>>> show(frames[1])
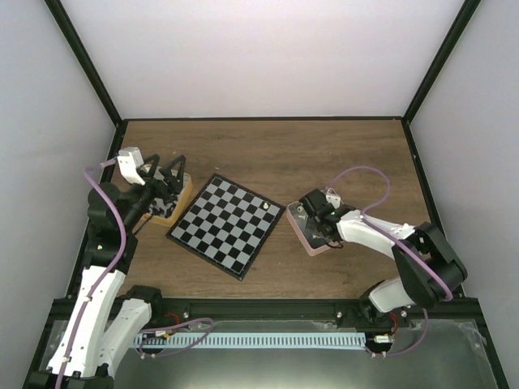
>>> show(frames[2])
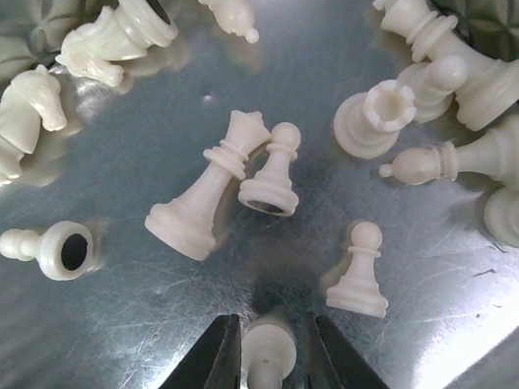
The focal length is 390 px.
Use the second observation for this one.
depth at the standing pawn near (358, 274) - 4 in
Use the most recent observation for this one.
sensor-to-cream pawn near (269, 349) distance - 4 in
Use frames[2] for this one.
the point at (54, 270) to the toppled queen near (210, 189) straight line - 2 in
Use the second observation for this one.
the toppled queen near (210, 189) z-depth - 4 in
